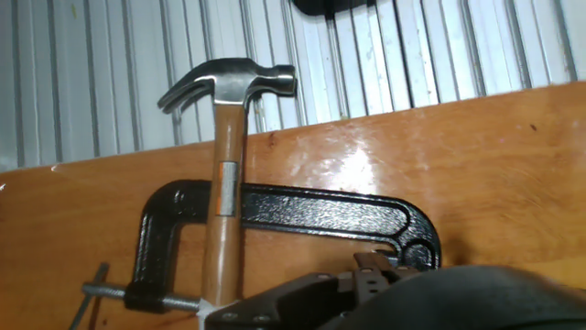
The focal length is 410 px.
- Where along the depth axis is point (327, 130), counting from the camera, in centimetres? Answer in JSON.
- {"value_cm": 42.9}
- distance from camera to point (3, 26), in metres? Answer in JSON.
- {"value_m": 0.483}
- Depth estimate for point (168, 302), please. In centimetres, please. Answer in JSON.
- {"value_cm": 39.9}
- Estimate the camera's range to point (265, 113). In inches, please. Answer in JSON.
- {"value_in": 17.4}
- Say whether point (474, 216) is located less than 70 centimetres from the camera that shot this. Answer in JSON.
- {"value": true}
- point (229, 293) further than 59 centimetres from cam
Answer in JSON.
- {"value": false}
